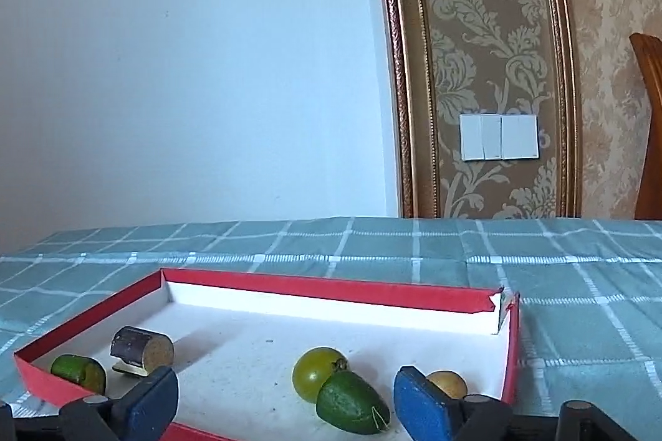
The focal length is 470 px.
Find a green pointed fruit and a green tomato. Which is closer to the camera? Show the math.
Green pointed fruit: pixel (348, 403), depth ≈ 23.6 cm
Green tomato: pixel (320, 361), depth ≈ 26.3 cm
Comparison: 23.6 < 26.3
Closer: green pointed fruit
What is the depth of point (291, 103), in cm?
87.3
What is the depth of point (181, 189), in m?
0.930
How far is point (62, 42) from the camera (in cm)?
82.8
